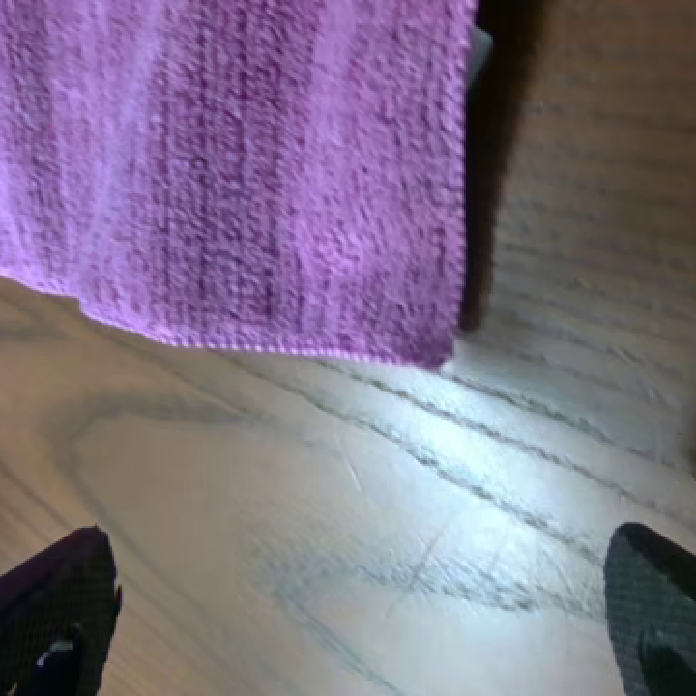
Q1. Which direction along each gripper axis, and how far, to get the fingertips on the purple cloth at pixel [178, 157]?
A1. Left by 4 cm / up by 5 cm / forward by 6 cm.

